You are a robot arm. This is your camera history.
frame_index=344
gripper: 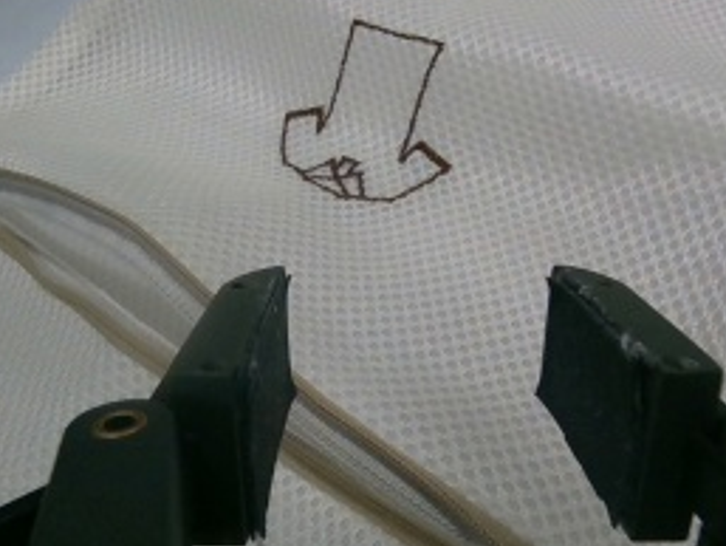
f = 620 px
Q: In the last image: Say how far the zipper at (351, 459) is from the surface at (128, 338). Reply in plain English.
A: The direct distance between the zipper at (351, 459) and the surface at (128, 338) works out to 7 centimetres.
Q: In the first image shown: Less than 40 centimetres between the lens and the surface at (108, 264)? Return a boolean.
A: true
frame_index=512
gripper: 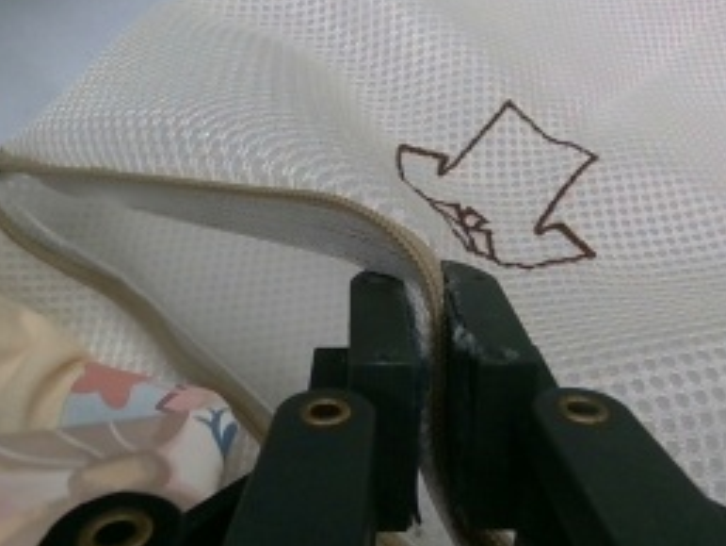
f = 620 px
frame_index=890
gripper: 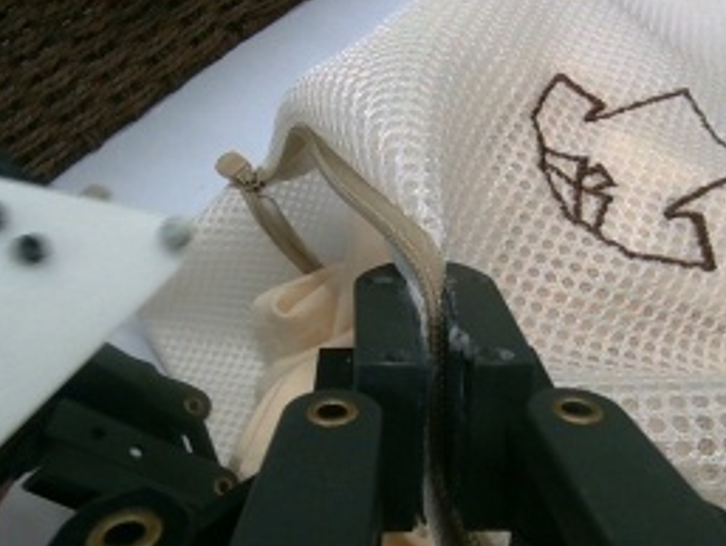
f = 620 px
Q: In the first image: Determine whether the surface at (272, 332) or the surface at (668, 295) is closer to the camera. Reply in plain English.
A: Comparing how far the surface at (272, 332) and the surface at (668, 295) are from the camera, the nearer is the surface at (272, 332).
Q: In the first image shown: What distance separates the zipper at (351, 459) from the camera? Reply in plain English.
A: The z-distance from the camera to the zipper at (351, 459) is 14 centimetres.
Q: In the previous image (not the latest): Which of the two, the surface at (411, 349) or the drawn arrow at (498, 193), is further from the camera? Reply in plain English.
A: Between the surface at (411, 349) and the drawn arrow at (498, 193), the greater distance from the camera belongs to the drawn arrow at (498, 193).
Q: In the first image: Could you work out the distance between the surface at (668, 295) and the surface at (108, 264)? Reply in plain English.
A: As the crow flies, the surface at (668, 295) to the surface at (108, 264) is 15 centimetres.
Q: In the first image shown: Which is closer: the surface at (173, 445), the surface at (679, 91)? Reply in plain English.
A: Between the surface at (173, 445) and the surface at (679, 91), the one more in the foreground is the surface at (173, 445).
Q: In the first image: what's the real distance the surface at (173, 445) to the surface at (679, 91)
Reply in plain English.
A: The real-world distance between the surface at (173, 445) and the surface at (679, 91) is approximately 17 centimetres.
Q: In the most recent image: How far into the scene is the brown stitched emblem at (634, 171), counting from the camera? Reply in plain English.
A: Seen from the camera, the brown stitched emblem at (634, 171) lies at a depth of 20 centimetres.
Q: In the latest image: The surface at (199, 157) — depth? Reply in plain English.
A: Along the camera's viewing axis, the surface at (199, 157) is 31 centimetres out.
